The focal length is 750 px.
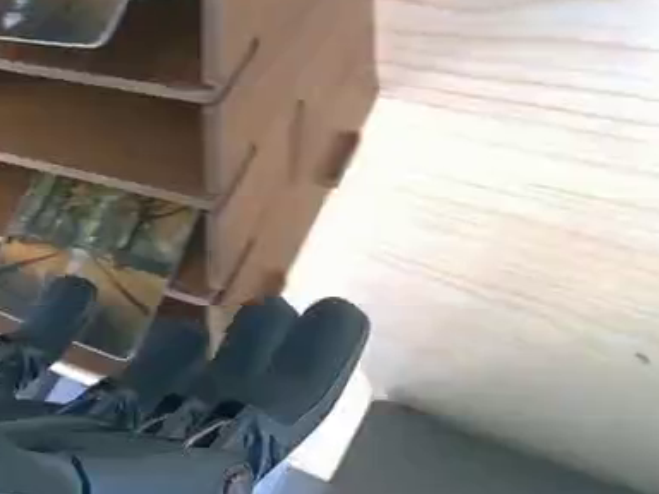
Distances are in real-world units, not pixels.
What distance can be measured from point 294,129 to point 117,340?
7.3 cm

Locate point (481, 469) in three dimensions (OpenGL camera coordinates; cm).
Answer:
(7.9, -11.9, -41.4)

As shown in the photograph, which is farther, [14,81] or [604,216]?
[604,216]

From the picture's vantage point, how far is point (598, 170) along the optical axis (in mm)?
264

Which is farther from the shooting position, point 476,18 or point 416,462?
point 416,462

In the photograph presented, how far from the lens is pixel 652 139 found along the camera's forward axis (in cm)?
24.6

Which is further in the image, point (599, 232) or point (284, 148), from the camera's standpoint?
point (599, 232)

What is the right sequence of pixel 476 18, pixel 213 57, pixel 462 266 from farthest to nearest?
1. pixel 462 266
2. pixel 476 18
3. pixel 213 57

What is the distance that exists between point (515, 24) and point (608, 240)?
0.305 ft

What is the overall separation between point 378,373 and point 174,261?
263 millimetres

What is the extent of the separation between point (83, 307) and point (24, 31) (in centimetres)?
6.5

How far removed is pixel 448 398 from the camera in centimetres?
41.5

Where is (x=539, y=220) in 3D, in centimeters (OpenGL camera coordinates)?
(7.5, 1.0, -29.1)

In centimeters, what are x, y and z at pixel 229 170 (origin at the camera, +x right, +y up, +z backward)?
(-2.3, 1.7, -16.6)

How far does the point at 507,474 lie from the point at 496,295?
12.9 centimetres

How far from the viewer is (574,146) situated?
0.260 metres

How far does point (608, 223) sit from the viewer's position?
10.99 inches

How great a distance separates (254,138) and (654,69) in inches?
4.82

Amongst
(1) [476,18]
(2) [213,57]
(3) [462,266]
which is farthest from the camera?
(3) [462,266]

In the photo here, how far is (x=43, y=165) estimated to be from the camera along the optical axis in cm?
17.8

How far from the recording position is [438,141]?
0.917 feet

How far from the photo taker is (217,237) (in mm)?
170

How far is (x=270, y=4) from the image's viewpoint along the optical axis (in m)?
0.169
